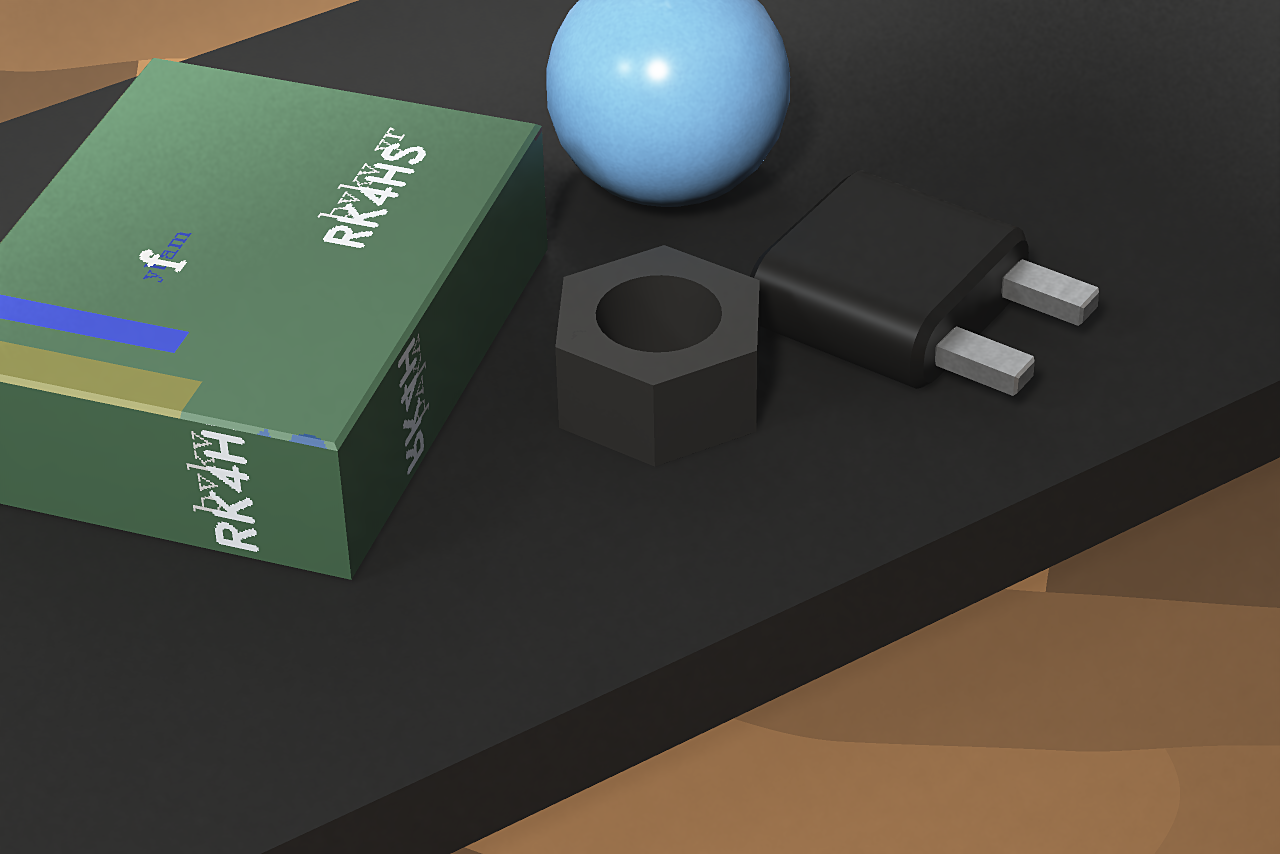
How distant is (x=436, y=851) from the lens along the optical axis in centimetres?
44.7

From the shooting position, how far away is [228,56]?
22.99 inches

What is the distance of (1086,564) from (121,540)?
0.15 meters

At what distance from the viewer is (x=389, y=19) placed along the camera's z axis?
59.3 cm

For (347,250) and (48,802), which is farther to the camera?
(347,250)

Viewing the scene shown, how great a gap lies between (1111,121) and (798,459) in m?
0.11

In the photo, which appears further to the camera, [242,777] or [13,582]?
[13,582]

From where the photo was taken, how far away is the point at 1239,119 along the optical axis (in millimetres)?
561

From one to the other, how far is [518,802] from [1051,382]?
0.12m

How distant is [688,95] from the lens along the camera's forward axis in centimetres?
51.4

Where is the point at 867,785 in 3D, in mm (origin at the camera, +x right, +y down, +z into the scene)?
(34, 54, 458)

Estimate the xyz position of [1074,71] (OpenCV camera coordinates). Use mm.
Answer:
(82, -67, 574)

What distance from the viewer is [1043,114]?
0.56m

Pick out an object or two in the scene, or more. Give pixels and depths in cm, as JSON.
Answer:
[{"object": "nut", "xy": [658, 387], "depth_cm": 47.8}, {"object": "ball", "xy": [668, 95], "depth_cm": 51.4}]

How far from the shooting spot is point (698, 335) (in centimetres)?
50.4

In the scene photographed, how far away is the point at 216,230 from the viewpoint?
49.3 centimetres

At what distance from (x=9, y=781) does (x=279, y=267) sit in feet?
0.31

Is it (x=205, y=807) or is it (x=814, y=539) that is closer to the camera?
(x=205, y=807)
